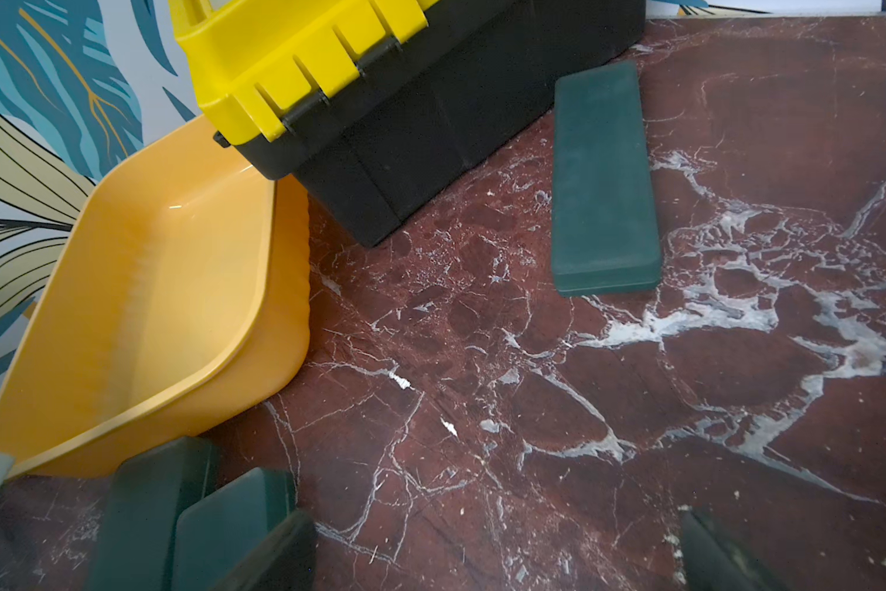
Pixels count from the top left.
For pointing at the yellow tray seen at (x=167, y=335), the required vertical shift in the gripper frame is down.
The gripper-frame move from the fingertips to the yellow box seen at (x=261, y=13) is 13 cm to the left, 13 cm up and 20 cm forward.
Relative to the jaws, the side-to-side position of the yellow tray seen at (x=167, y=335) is 33 cm to the left.
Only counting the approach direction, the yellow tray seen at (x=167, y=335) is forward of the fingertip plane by 27 cm.
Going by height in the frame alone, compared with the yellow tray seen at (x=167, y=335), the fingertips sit lower.
